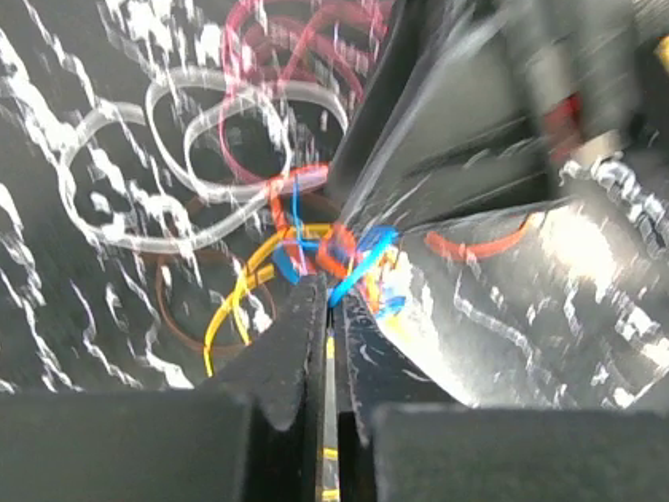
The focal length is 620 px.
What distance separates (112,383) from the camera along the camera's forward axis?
40.9cm

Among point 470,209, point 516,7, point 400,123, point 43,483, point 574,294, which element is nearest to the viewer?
point 43,483

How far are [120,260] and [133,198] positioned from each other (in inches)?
1.71

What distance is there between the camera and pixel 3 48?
0.434 m

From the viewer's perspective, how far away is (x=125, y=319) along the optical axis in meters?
0.415

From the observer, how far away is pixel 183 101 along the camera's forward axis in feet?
1.443

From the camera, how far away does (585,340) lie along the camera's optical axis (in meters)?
0.440

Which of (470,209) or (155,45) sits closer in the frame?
(470,209)

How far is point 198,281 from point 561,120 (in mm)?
290

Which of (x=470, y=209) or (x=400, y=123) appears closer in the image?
(x=400, y=123)

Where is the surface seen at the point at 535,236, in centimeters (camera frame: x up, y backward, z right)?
(1.1, -44.7, 14.6)

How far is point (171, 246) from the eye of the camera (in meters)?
0.425

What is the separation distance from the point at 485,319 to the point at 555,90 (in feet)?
0.899

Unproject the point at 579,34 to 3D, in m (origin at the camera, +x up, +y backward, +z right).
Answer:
(0.063, -0.175, 0.071)

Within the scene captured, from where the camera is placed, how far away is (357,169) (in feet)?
0.819

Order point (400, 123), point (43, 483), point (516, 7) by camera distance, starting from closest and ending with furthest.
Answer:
point (43, 483) → point (516, 7) → point (400, 123)

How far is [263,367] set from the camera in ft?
0.296

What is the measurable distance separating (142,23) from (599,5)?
361 millimetres

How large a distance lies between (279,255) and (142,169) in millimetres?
113

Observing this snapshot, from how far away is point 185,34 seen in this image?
44.7cm

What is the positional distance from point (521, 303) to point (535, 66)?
0.290m

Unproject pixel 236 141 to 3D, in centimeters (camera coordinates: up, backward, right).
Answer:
(7.8, -43.9, -6.9)
